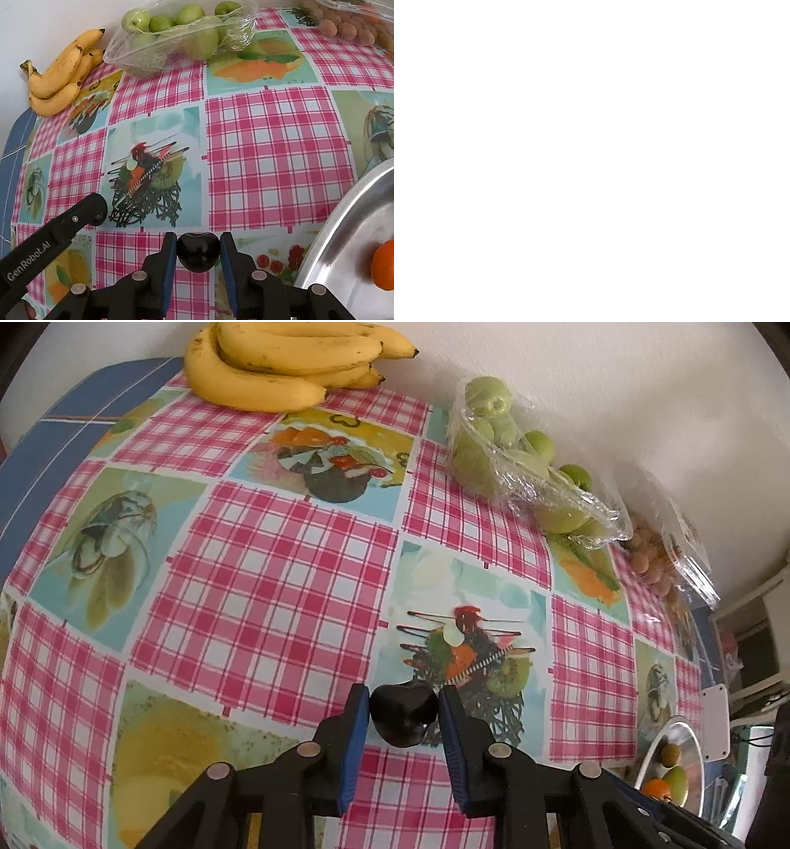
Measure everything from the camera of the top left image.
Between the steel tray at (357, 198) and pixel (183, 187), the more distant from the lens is pixel (183, 187).
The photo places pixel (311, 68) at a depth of 17.0 centimeters.
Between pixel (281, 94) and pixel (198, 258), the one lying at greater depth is pixel (281, 94).
